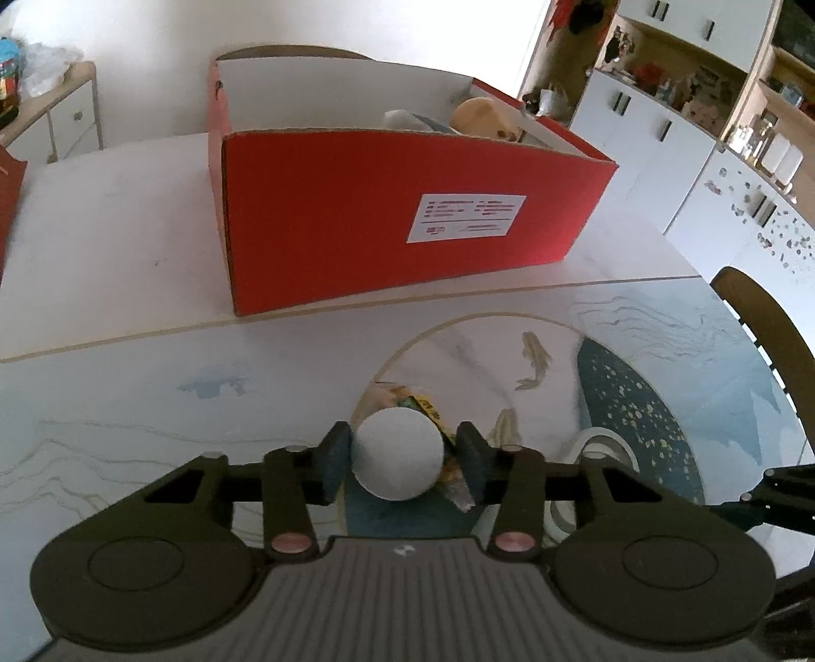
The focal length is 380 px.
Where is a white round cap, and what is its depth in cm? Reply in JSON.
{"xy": [397, 451], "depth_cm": 13.7}
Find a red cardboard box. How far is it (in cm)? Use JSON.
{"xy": [329, 203], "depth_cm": 16.8}
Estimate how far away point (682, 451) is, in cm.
20.8
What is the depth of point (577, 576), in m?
0.046
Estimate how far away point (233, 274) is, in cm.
17.6
